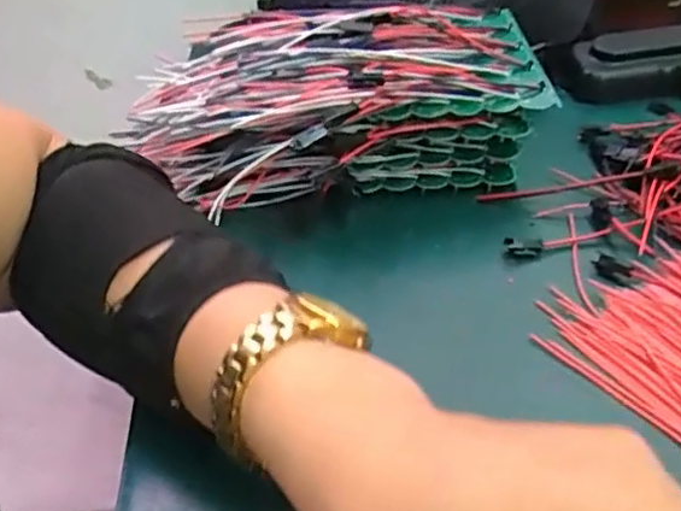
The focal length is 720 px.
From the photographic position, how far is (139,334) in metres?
0.25

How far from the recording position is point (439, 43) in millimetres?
393

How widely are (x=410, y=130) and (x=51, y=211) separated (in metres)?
0.18

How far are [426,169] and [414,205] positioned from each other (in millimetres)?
21

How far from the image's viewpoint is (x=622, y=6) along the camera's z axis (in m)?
0.50

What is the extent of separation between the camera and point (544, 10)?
19.03 inches

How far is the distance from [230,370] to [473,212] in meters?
0.20

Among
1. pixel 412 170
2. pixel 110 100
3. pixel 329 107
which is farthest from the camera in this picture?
pixel 110 100

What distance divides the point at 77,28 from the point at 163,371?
0.45 m

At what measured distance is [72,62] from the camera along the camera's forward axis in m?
0.62

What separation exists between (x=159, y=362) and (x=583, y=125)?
0.973ft

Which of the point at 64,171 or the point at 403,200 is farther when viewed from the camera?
the point at 403,200

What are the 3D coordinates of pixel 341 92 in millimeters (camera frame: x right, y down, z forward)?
(1, -82, 361)

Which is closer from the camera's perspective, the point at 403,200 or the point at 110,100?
the point at 403,200

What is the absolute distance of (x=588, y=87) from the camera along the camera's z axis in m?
0.46

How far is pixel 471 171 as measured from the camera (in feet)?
1.29

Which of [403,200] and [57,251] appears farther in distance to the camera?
[403,200]

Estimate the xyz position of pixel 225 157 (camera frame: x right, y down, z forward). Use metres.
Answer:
(-0.060, -0.052, 0.380)

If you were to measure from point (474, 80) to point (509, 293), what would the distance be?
113 mm

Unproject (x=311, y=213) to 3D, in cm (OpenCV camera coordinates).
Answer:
(-1.6, -2.3, 39.9)

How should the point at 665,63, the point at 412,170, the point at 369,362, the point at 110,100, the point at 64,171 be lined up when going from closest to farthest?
the point at 369,362
the point at 64,171
the point at 412,170
the point at 665,63
the point at 110,100

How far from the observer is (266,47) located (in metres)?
0.40

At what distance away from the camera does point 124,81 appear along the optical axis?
2.070 ft
